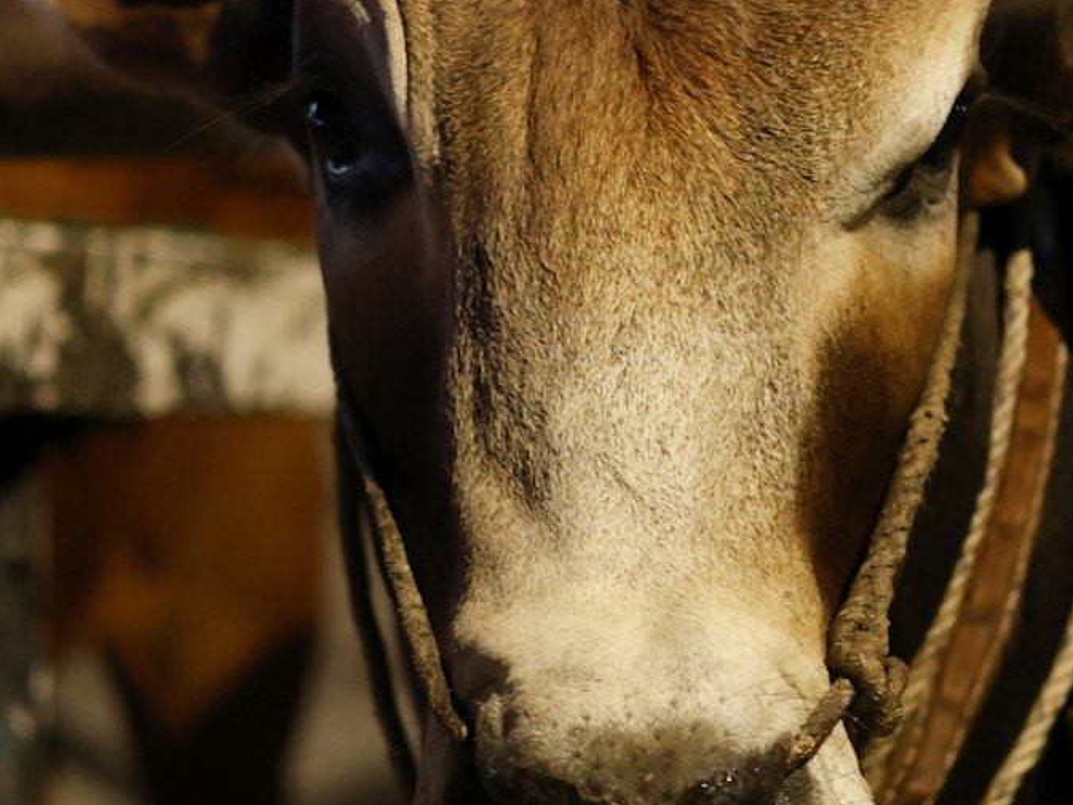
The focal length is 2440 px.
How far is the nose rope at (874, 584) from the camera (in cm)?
153.3
